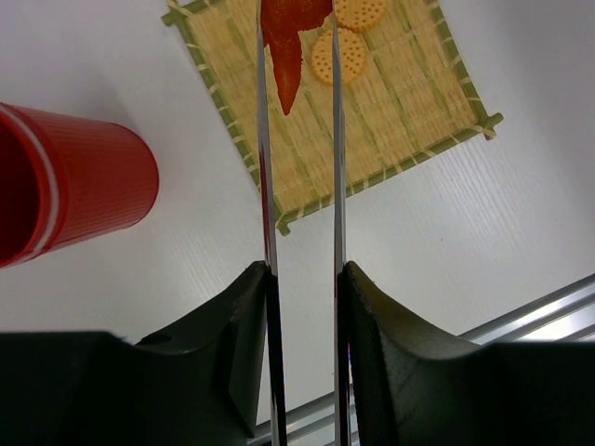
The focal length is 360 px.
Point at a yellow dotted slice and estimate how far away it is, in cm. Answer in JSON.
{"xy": [358, 16], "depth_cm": 30.4}
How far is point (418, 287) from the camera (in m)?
0.36
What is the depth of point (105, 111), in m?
0.34
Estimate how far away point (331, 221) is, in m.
0.35
